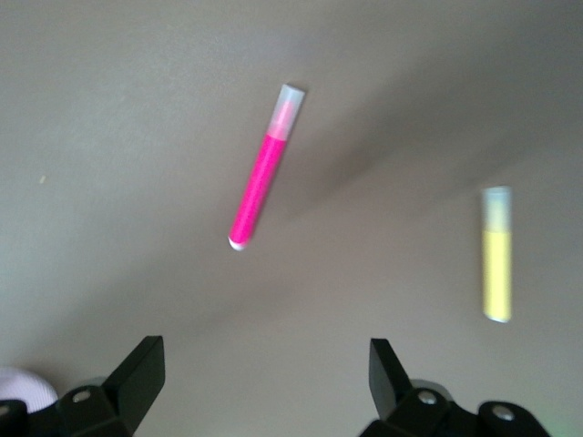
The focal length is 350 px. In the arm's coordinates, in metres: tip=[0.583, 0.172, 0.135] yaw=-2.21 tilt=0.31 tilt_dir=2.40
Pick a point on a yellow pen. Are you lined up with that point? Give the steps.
Yellow pen: at (496, 231)
Spot straight below the gripper: (284, 220)
Offset right in the image ≈ 0.174 m
Offset up in the image ≈ -0.006 m
Image right, in the arm's axes = (cos(yaw), sin(yaw)) = (cos(-2.21), sin(-2.21)) = (-0.597, -0.803)
Image up, in the arm's axes = (-sin(yaw), cos(yaw)) = (0.803, -0.597)
Move = offset right × image right + offset up × image up = 0.174 × (-0.597, -0.803) + (-0.006) × (0.803, -0.597) = (-0.109, -0.136) m
Target = tip + move = (0.583, 0.172) + (-0.109, -0.136) = (0.474, 0.036) m
Distance to move = √((-0.109)² + (-0.136)²) = 0.174 m
Lined up (within 0.02 m)? 0.174 ≥ 0.02, so no
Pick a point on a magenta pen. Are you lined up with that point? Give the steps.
Magenta pen: at (290, 99)
Spot straight below the gripper: (284, 220)
Offset right in the image ≈ 0.006 m
Offset up in the image ≈ 0.097 m
Image right, in the arm's axes = (cos(yaw), sin(yaw)) = (cos(-2.21), sin(-2.21)) = (-0.597, -0.803)
Image up, in the arm's axes = (-sin(yaw), cos(yaw)) = (0.803, -0.597)
Move = offset right × image right + offset up × image up = 0.006 × (-0.597, -0.803) + 0.097 × (0.803, -0.597) = (0.074, -0.063) m
Target = tip + move = (0.583, 0.172) + (0.074, -0.063) = (0.657, 0.109) m
Distance to move = √(0.074² + (-0.063)²) = 0.097 m
Lined up (within 0.02 m)? 0.097 ≥ 0.02, so no
